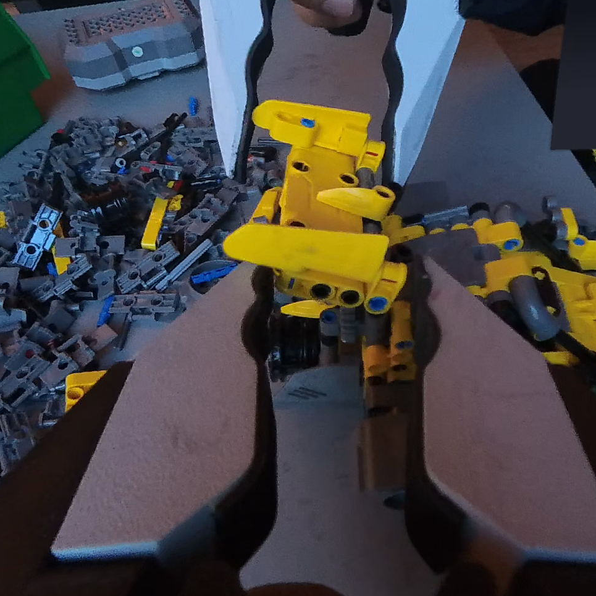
How far from pixel <103, 391> is pixel <134, 306> (cm)? Roughly is fine. Just the number.
Answer: 19
Compare the depth of pixel <103, 391> and pixel <186, 92>; which is closer to the camera?
Answer: pixel <103, 391>
What is the distance between pixel <186, 92> and pixel <270, 539>, measured point to point (cm)? Roughly is fine. Just the number.
Answer: 33
is pixel <134, 306> closer than 12 centimetres to the camera
Answer: nope
Can you tell me which is farther away, pixel <381, 565> or pixel <107, 403>?
Answer: pixel <381, 565>
Please tell me the depth of pixel <270, 539> as seen from the camera. (Unit: cm) Roughly is fine. Just the number.
Answer: 20
Along the viewing direction, how far away is pixel <587, 584> (cm)? Roughly is fine. Just the number.
Answer: 6
